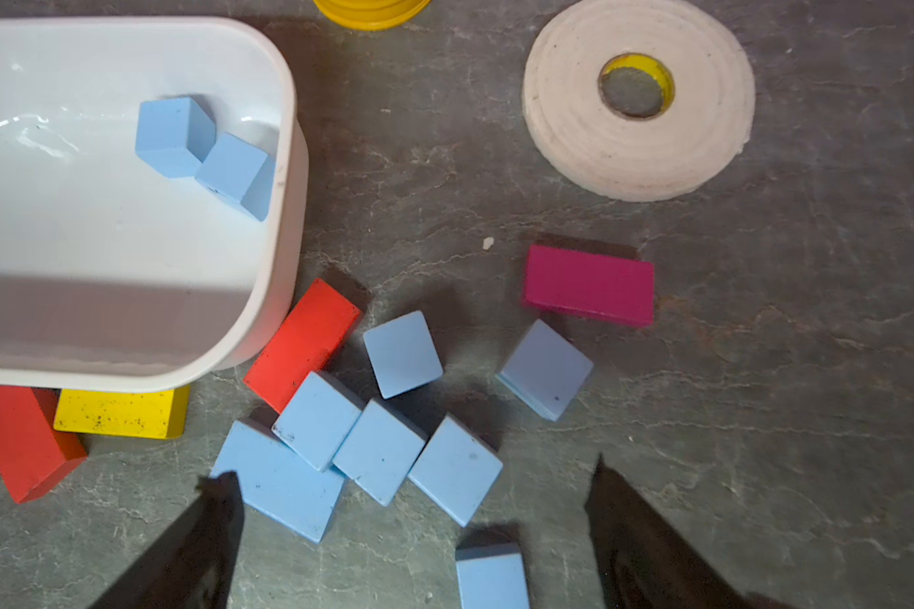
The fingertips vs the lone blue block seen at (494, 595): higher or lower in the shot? higher
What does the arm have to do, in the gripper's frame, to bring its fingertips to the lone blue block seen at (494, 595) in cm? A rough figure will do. right: 4, down: 12, forward: 4
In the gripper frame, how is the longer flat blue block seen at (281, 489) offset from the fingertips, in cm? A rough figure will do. left: 6, down: 10, forward: 7
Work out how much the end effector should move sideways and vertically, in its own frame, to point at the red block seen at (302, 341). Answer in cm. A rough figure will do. left: 6, down: 5
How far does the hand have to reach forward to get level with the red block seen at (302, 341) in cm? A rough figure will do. 12
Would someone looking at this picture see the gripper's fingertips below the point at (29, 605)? no
